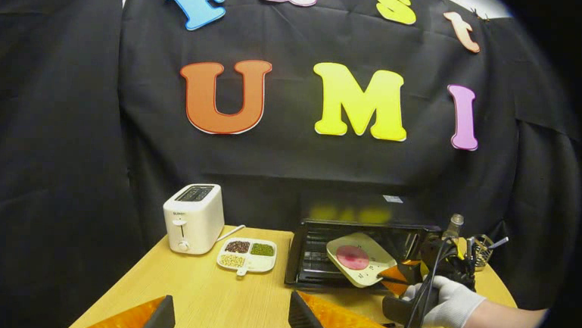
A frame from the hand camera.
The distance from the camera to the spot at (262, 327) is 34.7 centimeters.
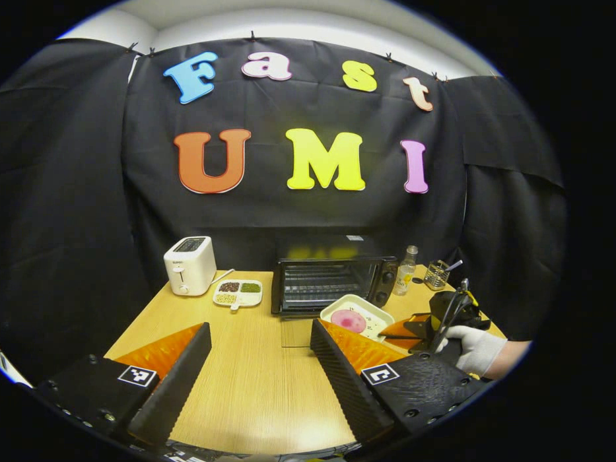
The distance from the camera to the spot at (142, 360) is 6.3 centimeters.
